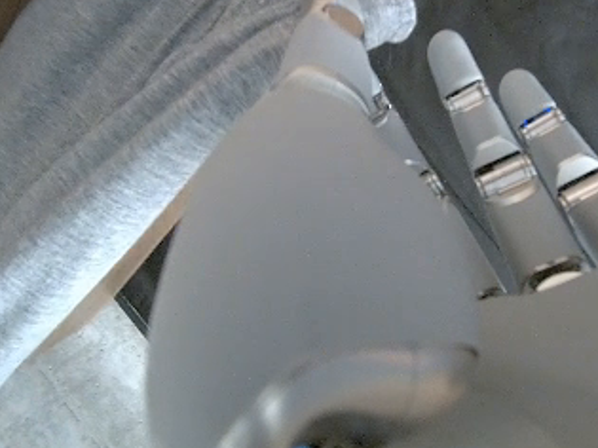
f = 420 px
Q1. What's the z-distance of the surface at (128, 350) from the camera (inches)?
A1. The depth is 44.9 in.

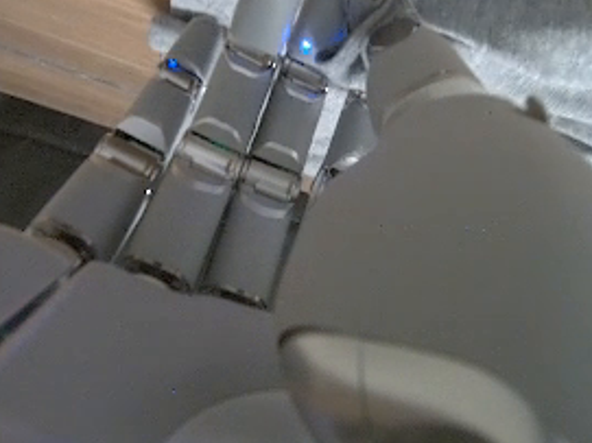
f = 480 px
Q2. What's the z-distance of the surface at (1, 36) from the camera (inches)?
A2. The depth is 16.5 in.

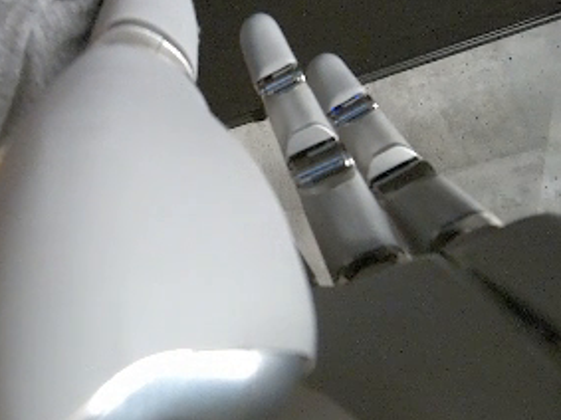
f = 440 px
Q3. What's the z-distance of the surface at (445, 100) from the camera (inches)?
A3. The depth is 37.8 in.

